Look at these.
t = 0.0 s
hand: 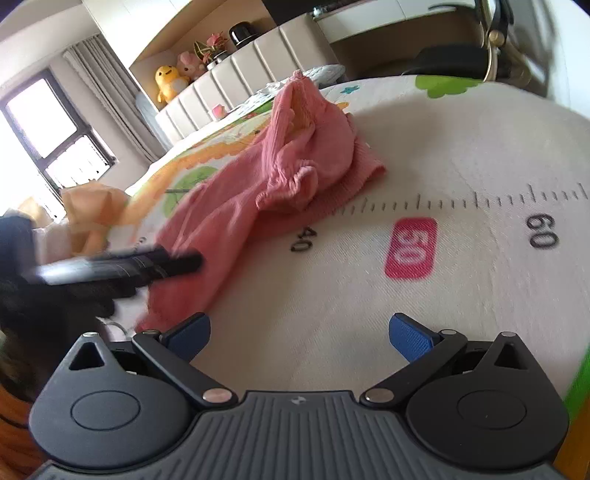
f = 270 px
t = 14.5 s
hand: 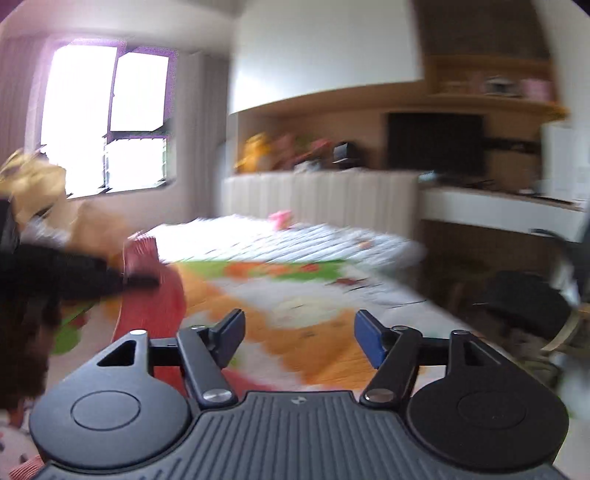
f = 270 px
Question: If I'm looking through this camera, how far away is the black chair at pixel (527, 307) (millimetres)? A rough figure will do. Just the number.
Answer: 688

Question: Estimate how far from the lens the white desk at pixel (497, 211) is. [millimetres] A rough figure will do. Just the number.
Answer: 1080

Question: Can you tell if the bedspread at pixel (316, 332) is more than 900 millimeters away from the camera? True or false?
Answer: false

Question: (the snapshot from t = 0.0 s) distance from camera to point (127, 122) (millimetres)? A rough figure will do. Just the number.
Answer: 2278

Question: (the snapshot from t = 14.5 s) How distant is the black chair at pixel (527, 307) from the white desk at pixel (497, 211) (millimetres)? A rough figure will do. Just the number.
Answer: 581

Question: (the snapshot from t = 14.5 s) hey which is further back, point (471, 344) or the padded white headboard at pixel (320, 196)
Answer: padded white headboard at pixel (320, 196)

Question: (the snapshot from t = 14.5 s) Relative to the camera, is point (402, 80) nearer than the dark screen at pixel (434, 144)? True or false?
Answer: true

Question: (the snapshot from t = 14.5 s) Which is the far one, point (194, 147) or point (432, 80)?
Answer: point (194, 147)

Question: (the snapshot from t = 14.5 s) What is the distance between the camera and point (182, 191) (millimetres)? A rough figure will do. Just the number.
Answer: 2590

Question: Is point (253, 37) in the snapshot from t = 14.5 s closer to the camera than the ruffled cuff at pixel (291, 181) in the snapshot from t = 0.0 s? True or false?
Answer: false

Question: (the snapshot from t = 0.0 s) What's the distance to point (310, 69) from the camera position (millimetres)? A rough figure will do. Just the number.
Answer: 1280

